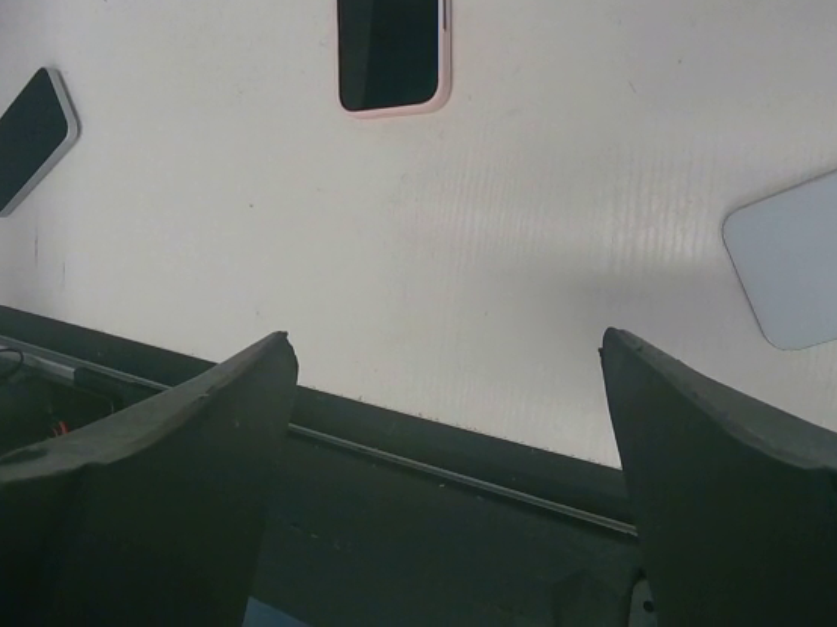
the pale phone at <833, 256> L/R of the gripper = Right
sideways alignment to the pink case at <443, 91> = 0.5 centimetres left
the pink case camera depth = 33.9 centimetres
